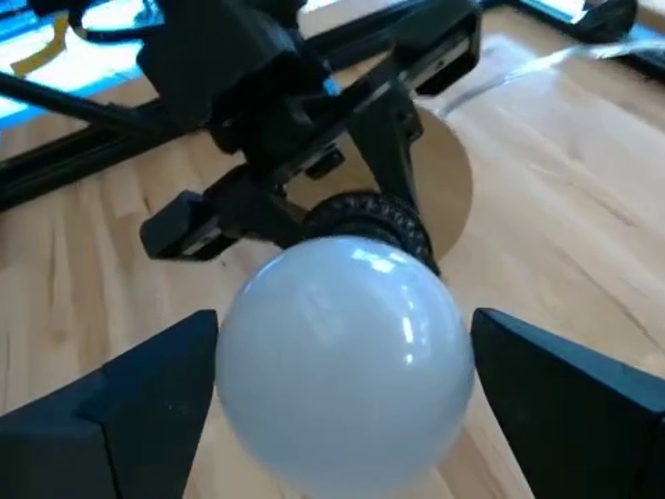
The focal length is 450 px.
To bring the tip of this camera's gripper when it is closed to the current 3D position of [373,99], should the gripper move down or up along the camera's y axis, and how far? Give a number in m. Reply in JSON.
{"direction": "up", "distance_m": 0.082}

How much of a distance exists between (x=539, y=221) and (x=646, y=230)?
0.257 feet

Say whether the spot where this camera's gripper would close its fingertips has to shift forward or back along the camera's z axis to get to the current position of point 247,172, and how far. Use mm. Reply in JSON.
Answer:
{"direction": "forward", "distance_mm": 97}

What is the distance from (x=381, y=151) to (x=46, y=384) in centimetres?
34.0

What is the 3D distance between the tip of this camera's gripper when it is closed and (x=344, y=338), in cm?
2.5

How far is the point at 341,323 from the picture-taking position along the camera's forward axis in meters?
0.086

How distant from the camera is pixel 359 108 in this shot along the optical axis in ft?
0.629

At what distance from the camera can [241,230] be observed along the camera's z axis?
0.212 metres

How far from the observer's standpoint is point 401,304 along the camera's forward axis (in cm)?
8.8

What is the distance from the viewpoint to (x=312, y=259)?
95mm

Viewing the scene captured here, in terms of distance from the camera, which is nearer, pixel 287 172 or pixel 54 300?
pixel 287 172

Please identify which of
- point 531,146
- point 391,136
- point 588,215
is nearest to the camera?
point 391,136

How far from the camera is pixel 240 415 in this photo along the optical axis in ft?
0.301

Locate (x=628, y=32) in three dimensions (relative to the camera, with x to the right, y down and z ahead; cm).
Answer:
(34.4, -25.3, 54.2)

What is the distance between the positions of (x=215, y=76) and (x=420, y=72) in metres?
0.095

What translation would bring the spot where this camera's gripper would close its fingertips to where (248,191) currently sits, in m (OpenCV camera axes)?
(-0.042, -0.045, 0.092)

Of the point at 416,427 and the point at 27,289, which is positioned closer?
the point at 416,427

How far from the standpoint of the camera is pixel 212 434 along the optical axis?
314 mm

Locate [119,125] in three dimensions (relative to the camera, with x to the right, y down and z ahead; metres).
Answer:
(-0.245, -0.143, 0.502)

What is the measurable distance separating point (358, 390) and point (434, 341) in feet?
0.058

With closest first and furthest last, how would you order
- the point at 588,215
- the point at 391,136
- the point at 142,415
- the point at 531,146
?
the point at 142,415 < the point at 391,136 < the point at 588,215 < the point at 531,146

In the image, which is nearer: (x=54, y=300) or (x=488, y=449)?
(x=488, y=449)

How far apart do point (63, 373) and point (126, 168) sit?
10.06 inches

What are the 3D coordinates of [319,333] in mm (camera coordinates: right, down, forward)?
(-3, 16, 86)

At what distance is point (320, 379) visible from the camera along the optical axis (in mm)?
85

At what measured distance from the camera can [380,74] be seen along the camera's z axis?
19.6 centimetres

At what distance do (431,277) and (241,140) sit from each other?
13.6 centimetres
